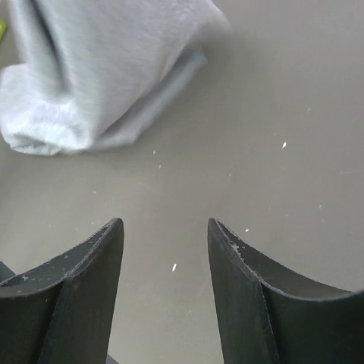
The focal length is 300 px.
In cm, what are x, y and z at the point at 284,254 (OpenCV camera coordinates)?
(10.6, 7.5, 30.8)

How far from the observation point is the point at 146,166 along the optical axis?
1.229 feet

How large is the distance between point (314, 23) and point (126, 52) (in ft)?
0.805

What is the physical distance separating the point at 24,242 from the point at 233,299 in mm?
371

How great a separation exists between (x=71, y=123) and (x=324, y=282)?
337mm

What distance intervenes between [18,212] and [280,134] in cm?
35.7

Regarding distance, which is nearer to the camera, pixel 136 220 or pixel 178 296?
pixel 178 296

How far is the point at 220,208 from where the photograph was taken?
338 millimetres

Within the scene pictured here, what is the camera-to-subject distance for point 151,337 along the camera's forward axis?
12.38 inches

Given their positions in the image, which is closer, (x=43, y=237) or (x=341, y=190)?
(x=341, y=190)

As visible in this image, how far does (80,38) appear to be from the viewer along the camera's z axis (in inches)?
10.79

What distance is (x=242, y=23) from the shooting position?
40.4 centimetres

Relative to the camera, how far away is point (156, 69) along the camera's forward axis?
0.342 m

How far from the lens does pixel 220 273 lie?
113 mm

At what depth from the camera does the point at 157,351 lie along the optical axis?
1.014ft

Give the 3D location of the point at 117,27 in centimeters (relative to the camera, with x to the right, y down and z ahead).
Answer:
(-6.2, -15.0, 28.7)

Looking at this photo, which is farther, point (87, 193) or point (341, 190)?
point (87, 193)

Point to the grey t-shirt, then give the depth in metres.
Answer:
[104,68], 0.304 metres
